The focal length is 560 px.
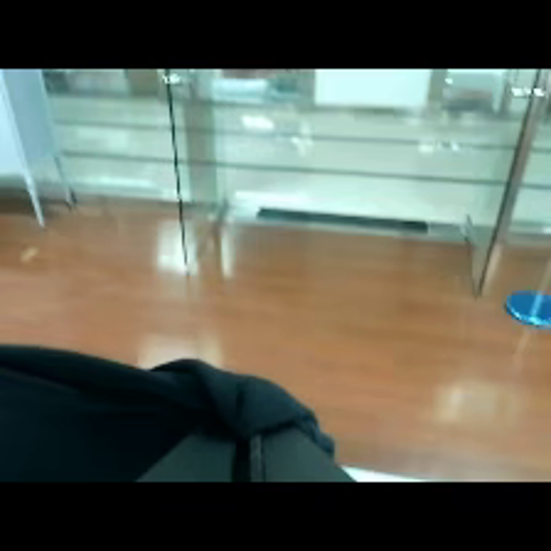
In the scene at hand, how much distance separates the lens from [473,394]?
1.021 m

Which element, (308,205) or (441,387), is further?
(308,205)

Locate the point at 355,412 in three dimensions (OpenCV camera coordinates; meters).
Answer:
(0.205, 0.186, 0.994)

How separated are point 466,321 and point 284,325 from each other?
0.385 m

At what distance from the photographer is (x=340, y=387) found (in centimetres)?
104.4

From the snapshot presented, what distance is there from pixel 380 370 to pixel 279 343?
207mm

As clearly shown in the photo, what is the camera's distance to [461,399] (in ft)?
3.317

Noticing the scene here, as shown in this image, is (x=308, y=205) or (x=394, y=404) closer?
(x=394, y=404)

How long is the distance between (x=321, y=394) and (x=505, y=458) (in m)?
0.314

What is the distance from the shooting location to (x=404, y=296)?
1269 millimetres

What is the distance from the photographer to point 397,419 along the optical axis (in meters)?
0.979

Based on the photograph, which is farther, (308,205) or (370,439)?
(308,205)

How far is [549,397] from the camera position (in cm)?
101.3

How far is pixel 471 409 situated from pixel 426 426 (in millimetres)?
96

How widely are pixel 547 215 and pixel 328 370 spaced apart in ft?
2.556

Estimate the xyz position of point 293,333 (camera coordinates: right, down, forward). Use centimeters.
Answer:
(11.5, 5.5, 117.3)

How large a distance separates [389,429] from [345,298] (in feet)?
1.253

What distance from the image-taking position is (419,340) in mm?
1145

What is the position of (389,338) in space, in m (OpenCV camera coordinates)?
(0.309, 0.064, 1.153)

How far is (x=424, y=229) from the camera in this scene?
1505 millimetres

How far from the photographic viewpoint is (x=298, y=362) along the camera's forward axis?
43.42 inches
